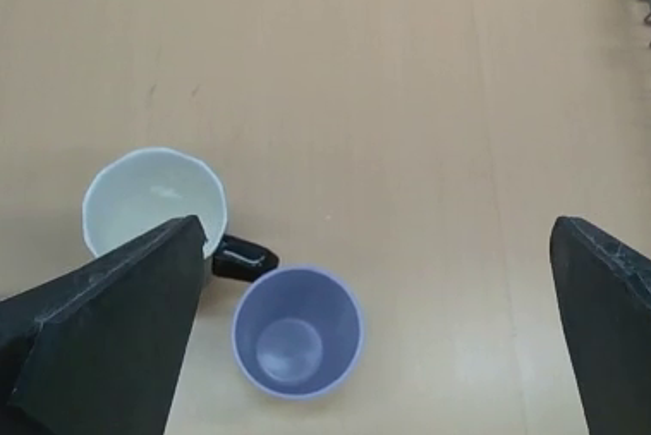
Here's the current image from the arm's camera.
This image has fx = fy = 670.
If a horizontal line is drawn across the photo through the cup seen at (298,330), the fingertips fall above it.
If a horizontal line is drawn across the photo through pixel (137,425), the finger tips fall above it.
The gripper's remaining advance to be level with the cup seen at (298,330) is 131 millimetres.
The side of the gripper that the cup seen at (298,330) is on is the left.
